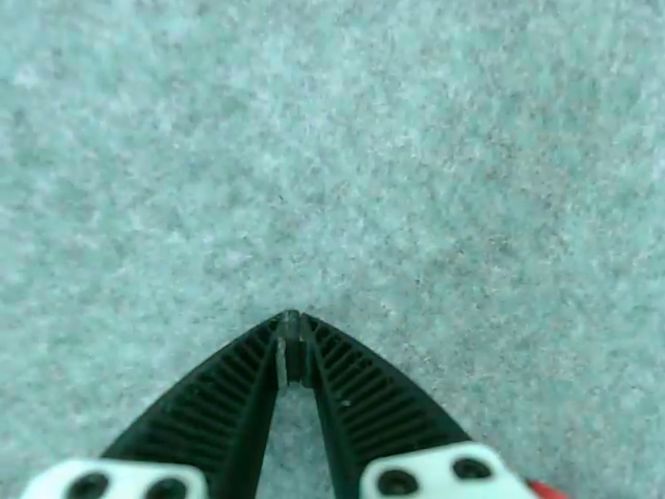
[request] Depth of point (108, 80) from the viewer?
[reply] 108 mm
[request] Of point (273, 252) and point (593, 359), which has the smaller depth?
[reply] point (273, 252)
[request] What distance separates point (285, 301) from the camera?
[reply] 121 mm
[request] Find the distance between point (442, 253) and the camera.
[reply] 128 mm
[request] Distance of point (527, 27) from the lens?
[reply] 126 mm
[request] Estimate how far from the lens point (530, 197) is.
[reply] 132 mm
